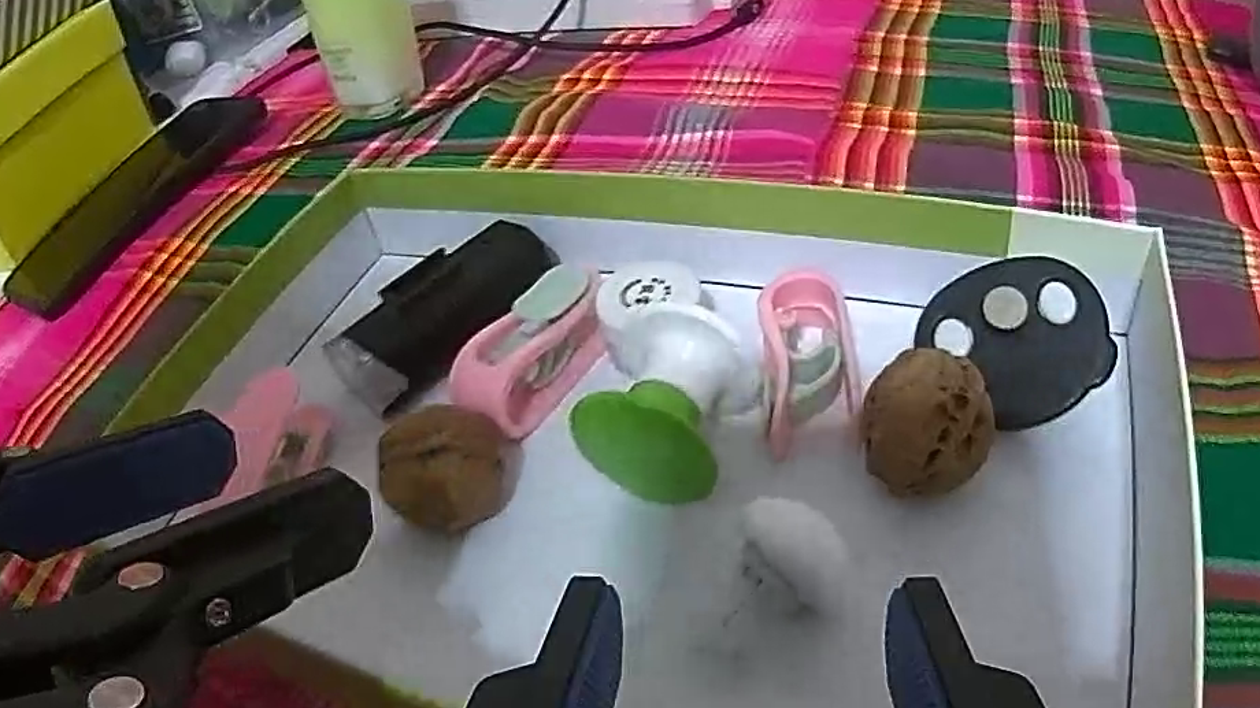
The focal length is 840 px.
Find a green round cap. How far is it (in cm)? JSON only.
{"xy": [641, 438], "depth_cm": 17.0}
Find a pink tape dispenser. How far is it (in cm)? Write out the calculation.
Pixel: (808, 352)
Opposite edges: (764, 367), (856, 359)
Span in pixels = sqrt((856 - 764)**2 + (367 - 359)**2) = 92 px
Actual span ~ 2.2 cm
Depth = focal length * actual span / span in pixels = 840 * 2.2 / 92 = 20.1 cm
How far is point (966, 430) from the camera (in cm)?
16.3
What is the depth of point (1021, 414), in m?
0.179
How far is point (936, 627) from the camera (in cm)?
10.2
